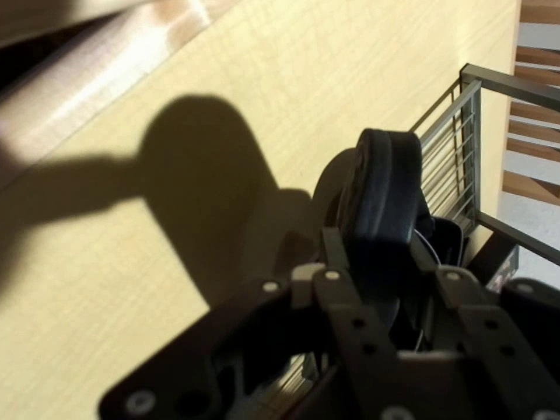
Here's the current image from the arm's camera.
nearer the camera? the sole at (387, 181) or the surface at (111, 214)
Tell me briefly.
The closer one is the sole at (387, 181).
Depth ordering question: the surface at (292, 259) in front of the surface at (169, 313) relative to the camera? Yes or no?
no
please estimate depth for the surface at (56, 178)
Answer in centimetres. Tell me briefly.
It's 23.7 centimetres away.
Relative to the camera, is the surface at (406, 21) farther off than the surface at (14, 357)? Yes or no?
yes
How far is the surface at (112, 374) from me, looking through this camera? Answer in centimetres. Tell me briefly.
Approximately 33.3 centimetres.
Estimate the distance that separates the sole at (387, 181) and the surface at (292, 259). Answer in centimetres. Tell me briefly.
approx 27.4 centimetres
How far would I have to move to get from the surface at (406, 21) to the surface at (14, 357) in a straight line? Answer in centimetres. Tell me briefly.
My estimate is 38.9 centimetres.
